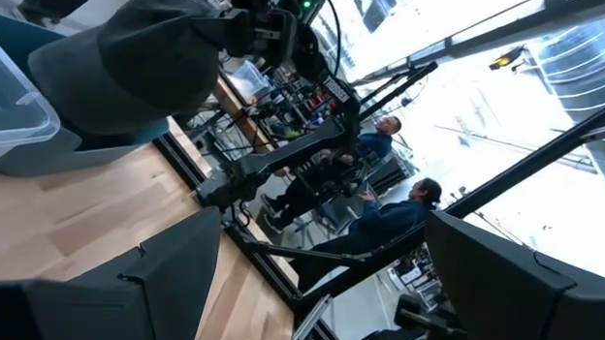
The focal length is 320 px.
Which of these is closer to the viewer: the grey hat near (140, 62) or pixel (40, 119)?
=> Pixel (40, 119).
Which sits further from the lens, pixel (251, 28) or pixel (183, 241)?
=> Pixel (251, 28).
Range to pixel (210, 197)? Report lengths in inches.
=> 31.4 inches.
